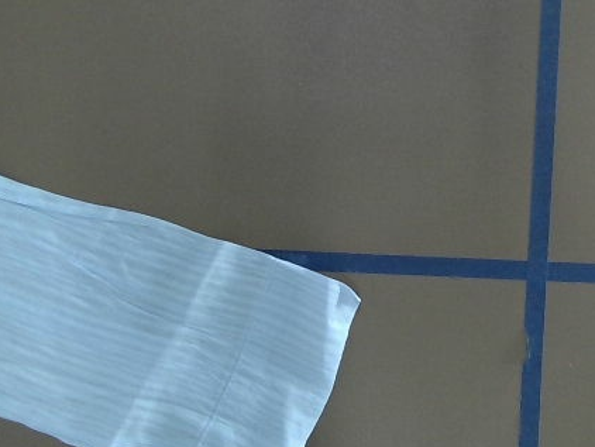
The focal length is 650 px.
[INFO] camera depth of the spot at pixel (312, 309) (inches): 12.8
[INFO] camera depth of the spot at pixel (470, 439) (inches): 12.6
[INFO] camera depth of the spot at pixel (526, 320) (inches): 12.6
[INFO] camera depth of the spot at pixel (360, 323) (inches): 13.0
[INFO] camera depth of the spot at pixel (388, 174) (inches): 12.9
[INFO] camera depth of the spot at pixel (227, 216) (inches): 13.3
